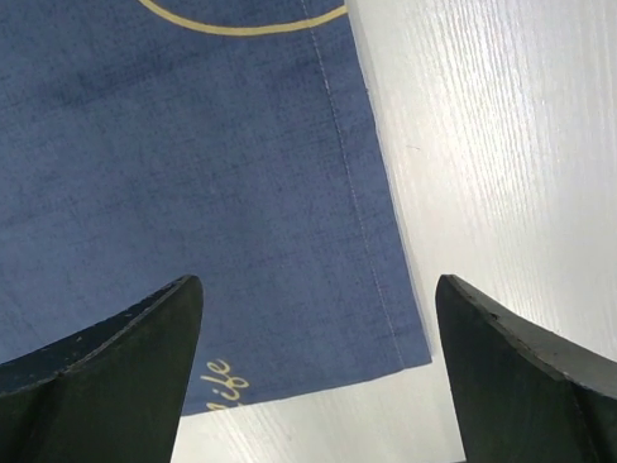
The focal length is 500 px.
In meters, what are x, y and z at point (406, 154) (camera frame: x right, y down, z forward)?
(0.053, -0.042, 0.266)

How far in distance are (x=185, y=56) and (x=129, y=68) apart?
0.030 meters

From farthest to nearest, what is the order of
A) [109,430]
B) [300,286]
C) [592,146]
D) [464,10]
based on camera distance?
[300,286] > [592,146] > [464,10] > [109,430]

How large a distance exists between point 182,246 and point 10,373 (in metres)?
0.226

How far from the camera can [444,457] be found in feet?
1.259

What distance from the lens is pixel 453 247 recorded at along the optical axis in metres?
0.292

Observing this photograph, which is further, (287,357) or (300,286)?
(287,357)

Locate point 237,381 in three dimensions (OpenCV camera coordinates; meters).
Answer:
(-0.050, 0.105, 0.354)

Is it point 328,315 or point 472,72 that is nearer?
point 472,72

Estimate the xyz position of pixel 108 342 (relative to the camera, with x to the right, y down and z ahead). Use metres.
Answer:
(-0.037, 0.020, 0.093)

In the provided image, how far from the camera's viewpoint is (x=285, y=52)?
243 millimetres

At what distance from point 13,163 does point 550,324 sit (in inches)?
13.34

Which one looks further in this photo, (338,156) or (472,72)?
(338,156)

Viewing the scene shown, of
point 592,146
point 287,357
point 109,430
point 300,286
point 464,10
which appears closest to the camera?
point 109,430

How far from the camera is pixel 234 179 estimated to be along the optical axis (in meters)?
0.278

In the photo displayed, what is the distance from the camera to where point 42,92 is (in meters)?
0.261

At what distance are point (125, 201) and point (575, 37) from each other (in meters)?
0.255

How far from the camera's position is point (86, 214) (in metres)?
0.296

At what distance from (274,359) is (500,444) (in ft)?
0.842

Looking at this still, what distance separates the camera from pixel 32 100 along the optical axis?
263 millimetres

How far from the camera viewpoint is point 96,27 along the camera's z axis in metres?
0.243

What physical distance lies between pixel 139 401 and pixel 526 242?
0.816ft

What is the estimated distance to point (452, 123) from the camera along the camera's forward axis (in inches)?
10.06
